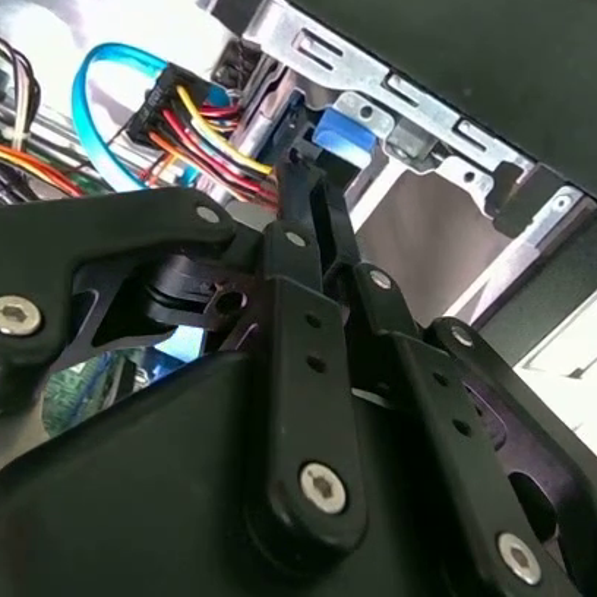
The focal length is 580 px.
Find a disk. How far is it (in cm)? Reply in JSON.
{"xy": [337, 138], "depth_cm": 15.4}
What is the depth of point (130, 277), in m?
0.106
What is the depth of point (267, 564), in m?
0.061
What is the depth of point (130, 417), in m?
0.070
